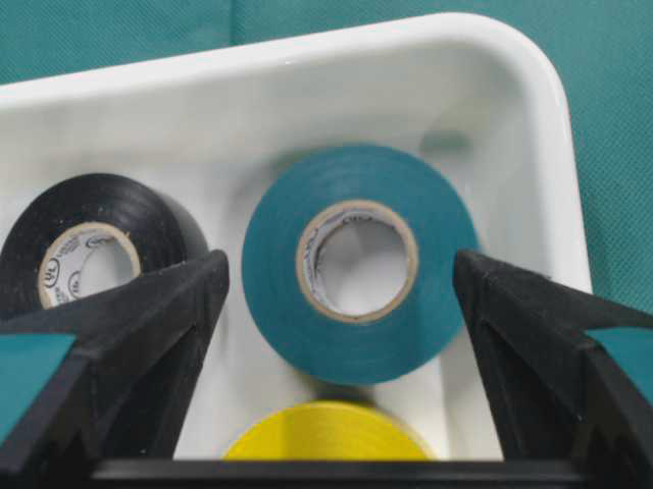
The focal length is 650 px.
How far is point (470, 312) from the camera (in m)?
0.150
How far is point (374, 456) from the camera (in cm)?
17.7
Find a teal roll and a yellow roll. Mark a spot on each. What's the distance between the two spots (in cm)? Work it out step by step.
Teal roll: pixel (372, 348), depth ≈ 18.3 cm
Yellow roll: pixel (322, 430), depth ≈ 18.0 cm
Offset across the image ≈ 2.6 cm
Depth offset = 18.3 - 18.0 = 0.3 cm
Distance = √(offset across the image² + depth offset²) = √(2.6² + 0.3²) = 2.6 cm
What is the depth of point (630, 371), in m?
0.090
